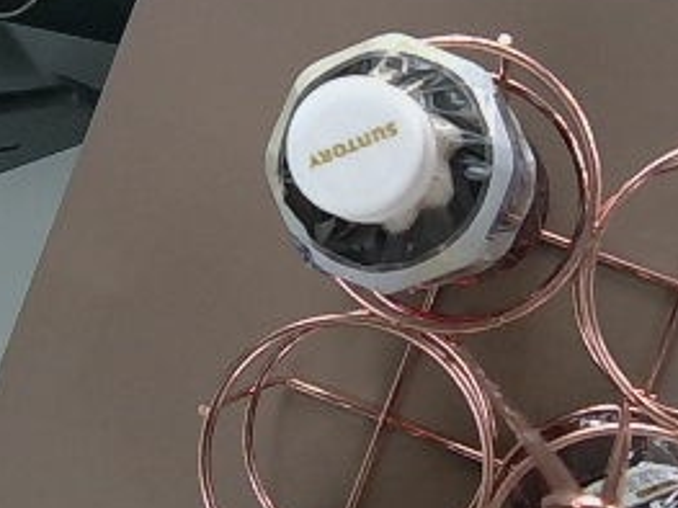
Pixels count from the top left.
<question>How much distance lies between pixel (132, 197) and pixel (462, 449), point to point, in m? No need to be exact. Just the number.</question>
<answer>0.16</answer>
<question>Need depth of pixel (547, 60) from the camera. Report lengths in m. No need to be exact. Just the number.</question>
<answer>0.46</answer>
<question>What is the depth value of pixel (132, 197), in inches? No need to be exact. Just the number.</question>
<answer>19</answer>
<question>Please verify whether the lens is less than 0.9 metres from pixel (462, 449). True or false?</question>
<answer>True</answer>
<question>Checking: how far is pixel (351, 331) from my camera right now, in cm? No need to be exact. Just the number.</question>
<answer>46</answer>
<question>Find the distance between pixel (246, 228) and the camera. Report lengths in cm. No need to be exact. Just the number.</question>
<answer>47</answer>
